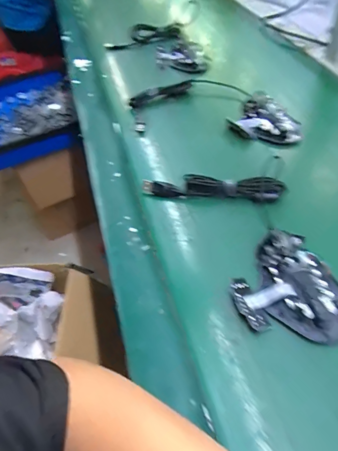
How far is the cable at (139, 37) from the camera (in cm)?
74.1
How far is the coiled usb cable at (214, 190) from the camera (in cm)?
42.9
